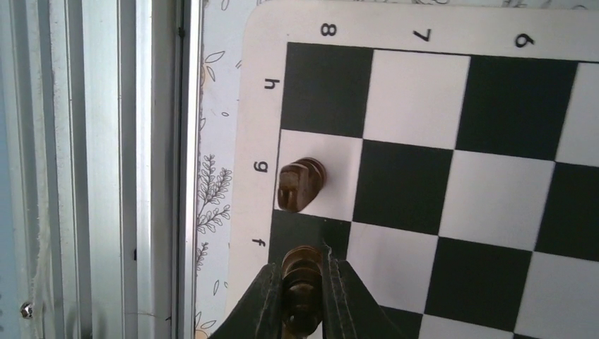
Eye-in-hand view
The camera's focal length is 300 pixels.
depth at point (316, 163): 5.2 in
Distance (point (316, 163), point (81, 313)): 6.5 in
farther item, point (364, 90) vs point (293, 207): point (364, 90)
camera depth of point (349, 71): 5.0 in
point (81, 313)/point (287, 155) closer to camera: point (287, 155)
viewer distance to point (305, 78): 5.2 in
